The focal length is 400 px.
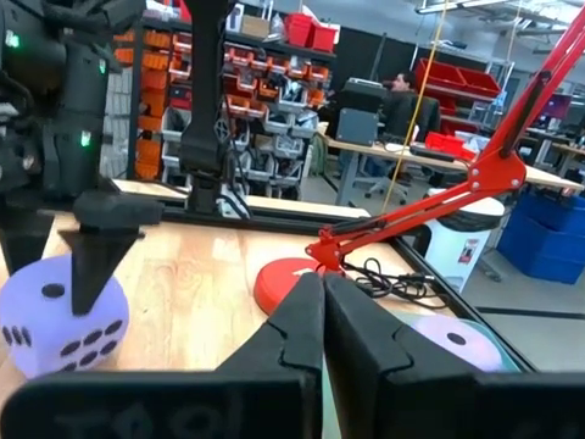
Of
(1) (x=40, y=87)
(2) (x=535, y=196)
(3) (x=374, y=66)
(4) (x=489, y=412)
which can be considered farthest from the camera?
(3) (x=374, y=66)

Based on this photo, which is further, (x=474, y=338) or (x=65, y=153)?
(x=474, y=338)

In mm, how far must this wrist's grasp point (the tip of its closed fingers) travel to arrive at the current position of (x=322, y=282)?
13

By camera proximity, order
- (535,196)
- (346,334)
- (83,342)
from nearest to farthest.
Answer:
1. (346,334)
2. (83,342)
3. (535,196)

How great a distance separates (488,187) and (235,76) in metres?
1.89

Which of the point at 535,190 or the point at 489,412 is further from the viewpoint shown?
the point at 535,190

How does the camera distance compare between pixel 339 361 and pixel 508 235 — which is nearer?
pixel 339 361

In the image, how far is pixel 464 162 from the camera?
246.5 cm

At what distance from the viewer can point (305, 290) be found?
3.57 inches

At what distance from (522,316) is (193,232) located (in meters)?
2.30

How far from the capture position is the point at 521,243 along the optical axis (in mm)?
2988

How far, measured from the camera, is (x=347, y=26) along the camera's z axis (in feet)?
15.00

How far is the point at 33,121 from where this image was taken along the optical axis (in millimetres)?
268

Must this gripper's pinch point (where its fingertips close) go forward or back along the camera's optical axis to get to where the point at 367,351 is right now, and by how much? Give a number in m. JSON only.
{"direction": "back", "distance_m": 0.045}

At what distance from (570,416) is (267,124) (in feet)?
7.22

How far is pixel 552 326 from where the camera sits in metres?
2.28

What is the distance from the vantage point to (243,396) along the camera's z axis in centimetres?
3.4

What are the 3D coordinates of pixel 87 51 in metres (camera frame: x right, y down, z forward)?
(-0.149, -0.121, 0.279)

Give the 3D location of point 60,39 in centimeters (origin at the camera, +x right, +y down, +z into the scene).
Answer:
(-16.1, -12.4, 26.6)

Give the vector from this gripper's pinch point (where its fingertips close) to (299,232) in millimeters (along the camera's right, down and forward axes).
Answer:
(4, 4, 618)

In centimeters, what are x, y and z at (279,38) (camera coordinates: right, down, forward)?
(-6.9, -95.1, 206.5)

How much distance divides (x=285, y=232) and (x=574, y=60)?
1.568 feet

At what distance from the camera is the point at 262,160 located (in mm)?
2299

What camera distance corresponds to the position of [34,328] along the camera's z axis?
29.7 cm

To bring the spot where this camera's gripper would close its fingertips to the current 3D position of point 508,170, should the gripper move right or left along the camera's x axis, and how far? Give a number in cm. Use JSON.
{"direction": "right", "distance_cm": 21.4}

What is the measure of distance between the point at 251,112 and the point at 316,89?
381 millimetres

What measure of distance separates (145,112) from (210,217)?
193.5 cm
